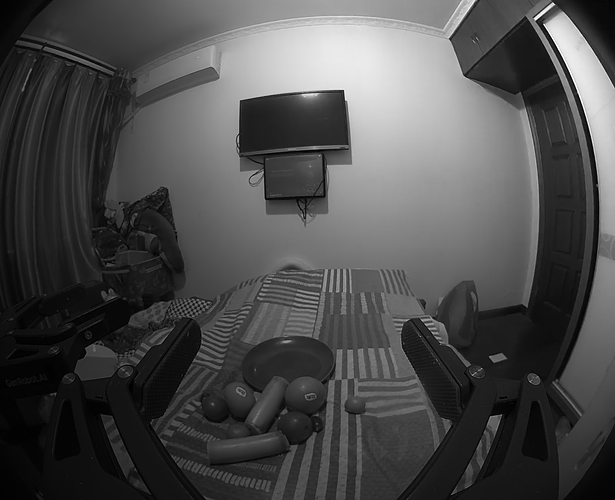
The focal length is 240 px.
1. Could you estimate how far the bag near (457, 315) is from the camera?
Along the camera's viewing axis, the bag near (457, 315) is 1.25 meters out.
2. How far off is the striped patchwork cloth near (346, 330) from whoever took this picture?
The camera's distance to the striped patchwork cloth near (346, 330) comes out to 0.60 meters.
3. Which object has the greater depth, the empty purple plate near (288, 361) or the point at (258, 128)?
Between the empty purple plate near (288, 361) and the point at (258, 128), the one lying at greater depth is the point at (258, 128).
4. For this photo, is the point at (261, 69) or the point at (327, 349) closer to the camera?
Between the point at (261, 69) and the point at (327, 349), the one that comes first in depth is the point at (327, 349).
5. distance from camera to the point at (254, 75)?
From where the picture was taken, the point at (254, 75) is about 1.38 meters away.
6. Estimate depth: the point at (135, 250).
Judging by eye, the point at (135, 250) is 1.37 meters from the camera.
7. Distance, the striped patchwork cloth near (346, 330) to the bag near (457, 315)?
The striped patchwork cloth near (346, 330) and the bag near (457, 315) are 1.11 meters apart.
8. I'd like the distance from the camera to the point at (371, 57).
The depth of the point at (371, 57) is 1.24 meters.
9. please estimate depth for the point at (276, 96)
The camera's distance to the point at (276, 96) comes out to 1.33 meters.
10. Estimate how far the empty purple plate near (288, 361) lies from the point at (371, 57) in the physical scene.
The distance of the point at (371, 57) from the empty purple plate near (288, 361) is about 1.94 meters.
